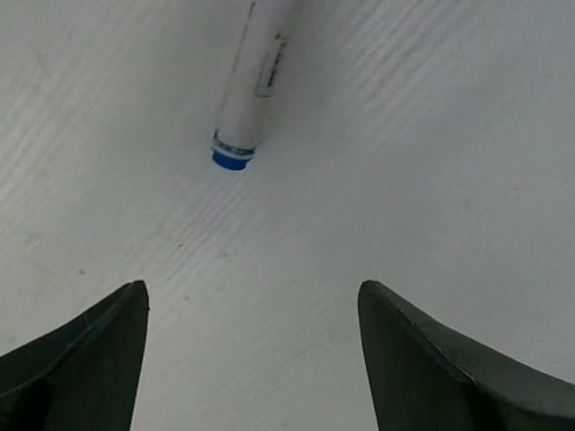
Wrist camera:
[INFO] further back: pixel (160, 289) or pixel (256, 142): pixel (160, 289)
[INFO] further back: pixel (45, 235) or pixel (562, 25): pixel (45, 235)
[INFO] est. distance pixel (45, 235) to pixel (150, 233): 4.3 cm
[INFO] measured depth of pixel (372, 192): 20.7 cm
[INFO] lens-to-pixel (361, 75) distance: 18.6 cm
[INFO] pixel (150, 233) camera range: 21.2 cm
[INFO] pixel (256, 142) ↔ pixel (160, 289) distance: 8.0 cm
